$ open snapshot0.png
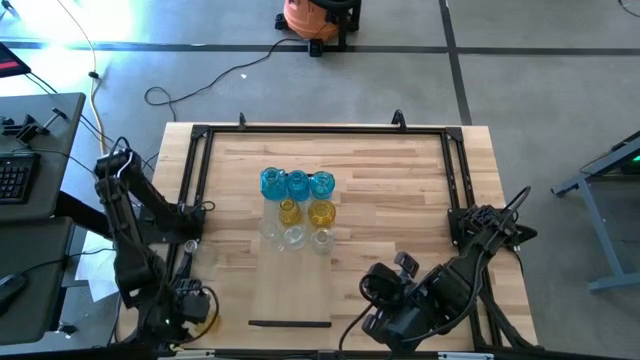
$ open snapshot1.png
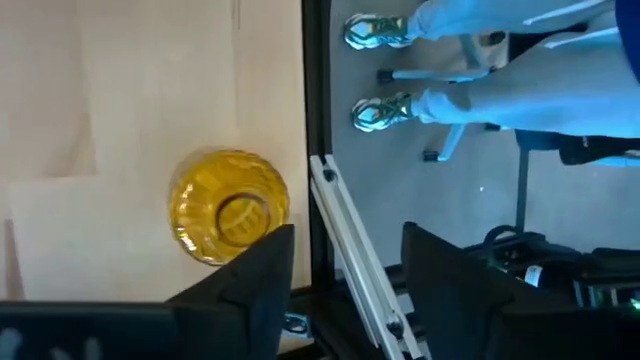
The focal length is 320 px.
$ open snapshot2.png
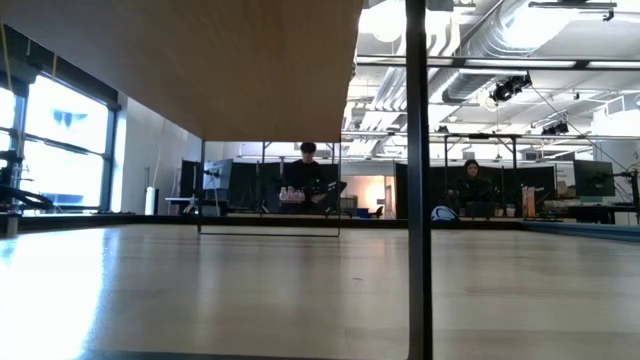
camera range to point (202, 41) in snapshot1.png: 21.5 cm
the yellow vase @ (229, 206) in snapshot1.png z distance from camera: 14.6 cm
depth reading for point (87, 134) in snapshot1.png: 19.5 cm
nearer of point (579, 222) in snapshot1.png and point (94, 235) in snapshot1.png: Point (94, 235) in snapshot1.png
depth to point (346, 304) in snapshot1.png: 22.5 cm
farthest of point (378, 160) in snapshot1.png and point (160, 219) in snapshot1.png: Point (378, 160) in snapshot1.png
